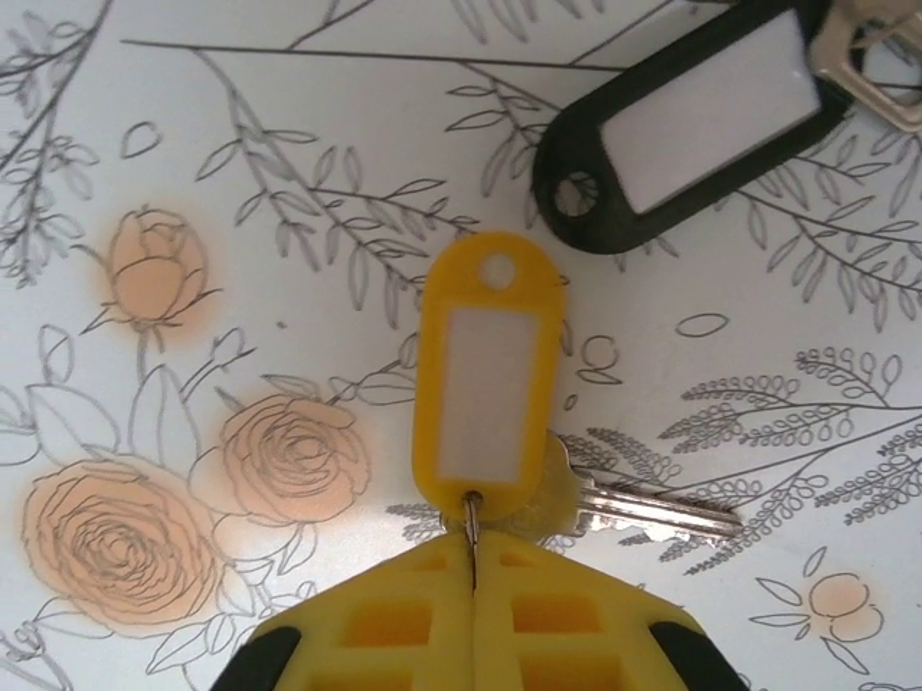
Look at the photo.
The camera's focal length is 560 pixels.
Question: For a vector drawn from the yellow tag located at 489,377 to the silver key located at 656,507 in image coordinates, does its horizontal component point left or right?
Answer: right

Question: If someone named the wrong side of the silver key located at 656,507 for the yellow tag located at 489,377 from the camera's view, which side would a correction say: left or right?
Answer: left

